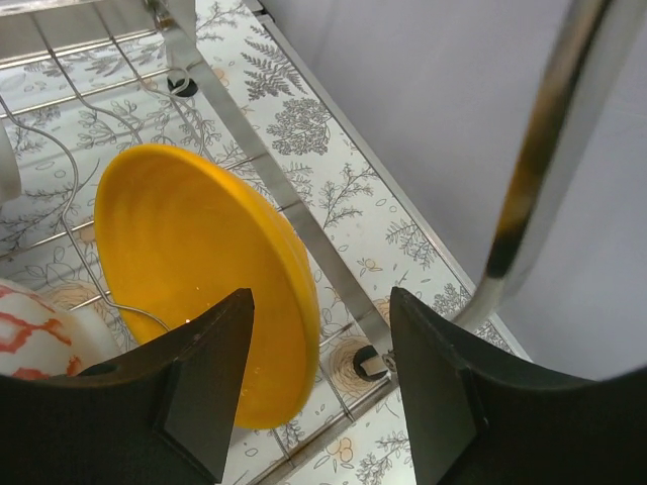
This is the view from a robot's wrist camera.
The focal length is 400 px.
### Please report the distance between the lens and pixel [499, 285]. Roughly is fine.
Close to 13 cm.

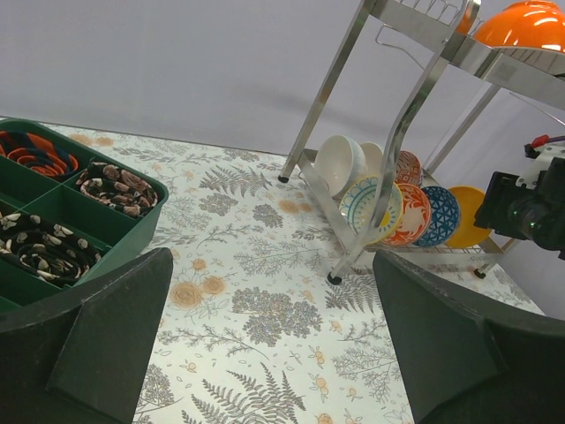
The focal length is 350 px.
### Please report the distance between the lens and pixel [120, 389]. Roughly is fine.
Close to 10 cm.

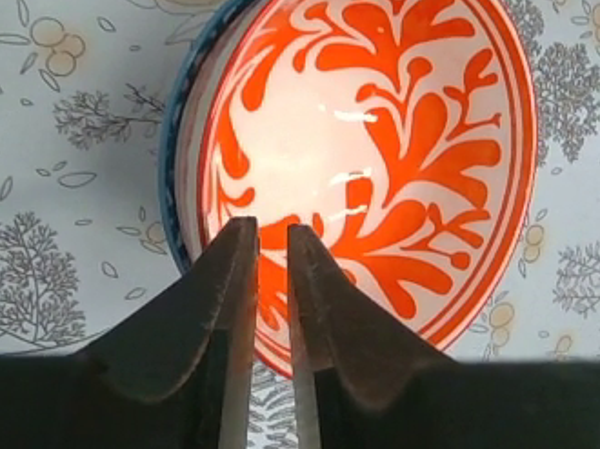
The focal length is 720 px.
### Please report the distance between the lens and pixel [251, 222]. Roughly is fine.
Close to 15 cm.

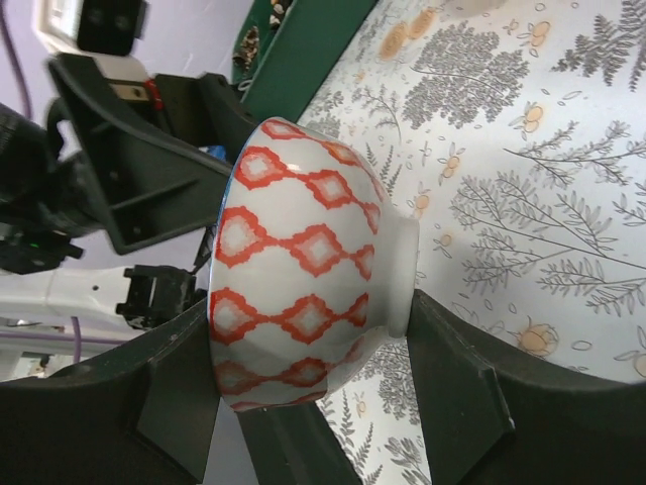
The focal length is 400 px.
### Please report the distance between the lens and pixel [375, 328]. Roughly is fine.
Close to 13 cm.

